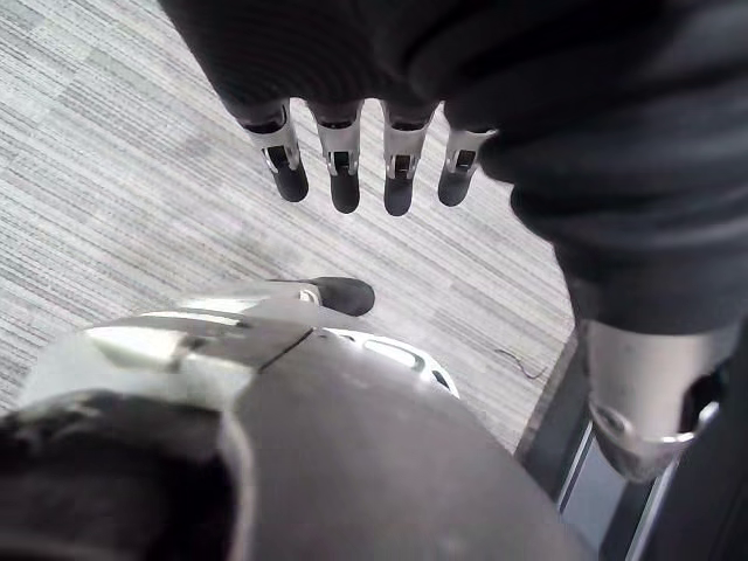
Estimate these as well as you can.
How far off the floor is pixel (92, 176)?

0.0 centimeters

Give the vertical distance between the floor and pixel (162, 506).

49.7 centimeters

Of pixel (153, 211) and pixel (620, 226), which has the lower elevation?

pixel (153, 211)

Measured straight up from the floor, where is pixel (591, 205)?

52.2 centimeters

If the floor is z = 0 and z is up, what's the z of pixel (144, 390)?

46.6 centimeters

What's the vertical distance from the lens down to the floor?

57.3 centimeters

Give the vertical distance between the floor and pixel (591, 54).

53.4 centimeters

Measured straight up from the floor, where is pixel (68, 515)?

50.0 centimeters

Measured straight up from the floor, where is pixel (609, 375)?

50.5 centimeters

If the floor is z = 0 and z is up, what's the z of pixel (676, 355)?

51.7 centimeters

